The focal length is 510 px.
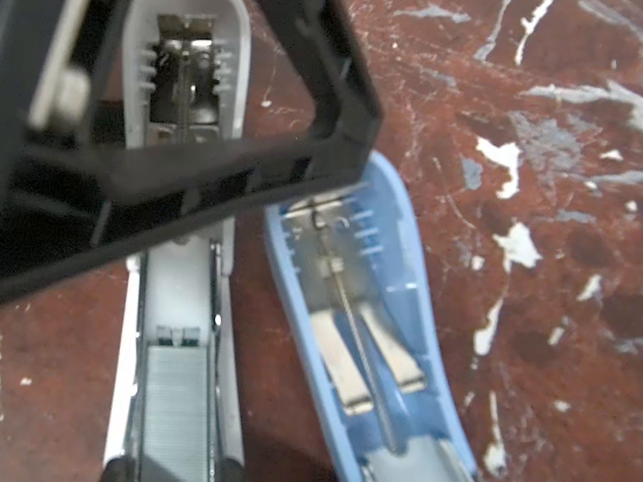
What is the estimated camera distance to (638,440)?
5.21 inches

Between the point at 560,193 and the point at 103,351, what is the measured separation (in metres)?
0.120

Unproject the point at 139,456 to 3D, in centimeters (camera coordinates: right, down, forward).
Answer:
(-3.4, 3.7, 9.2)

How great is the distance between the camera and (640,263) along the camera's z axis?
149 mm

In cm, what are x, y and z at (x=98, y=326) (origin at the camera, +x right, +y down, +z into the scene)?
(-5.2, 2.0, 11.3)

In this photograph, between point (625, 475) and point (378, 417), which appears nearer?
point (378, 417)

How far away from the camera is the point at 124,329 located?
113 mm

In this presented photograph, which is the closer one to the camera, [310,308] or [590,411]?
[310,308]

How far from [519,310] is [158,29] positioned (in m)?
0.101

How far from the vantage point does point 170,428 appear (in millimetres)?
95

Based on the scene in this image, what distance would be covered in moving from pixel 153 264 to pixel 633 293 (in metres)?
0.111

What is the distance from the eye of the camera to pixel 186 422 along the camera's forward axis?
9.6 centimetres

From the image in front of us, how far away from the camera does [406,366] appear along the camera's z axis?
105 millimetres

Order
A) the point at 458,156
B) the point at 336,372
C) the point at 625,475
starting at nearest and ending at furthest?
the point at 336,372 → the point at 625,475 → the point at 458,156

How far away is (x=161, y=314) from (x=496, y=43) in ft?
0.417

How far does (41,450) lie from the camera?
0.333 ft

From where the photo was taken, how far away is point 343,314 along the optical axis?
0.103m

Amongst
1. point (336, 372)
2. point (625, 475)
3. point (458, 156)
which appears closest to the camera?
point (336, 372)

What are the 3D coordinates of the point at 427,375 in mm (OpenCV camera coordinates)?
(17, 23, 106)

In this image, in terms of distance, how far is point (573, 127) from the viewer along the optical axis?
0.162m

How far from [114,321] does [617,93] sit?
0.488 ft

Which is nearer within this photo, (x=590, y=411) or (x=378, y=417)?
(x=378, y=417)

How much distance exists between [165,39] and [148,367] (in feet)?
0.207
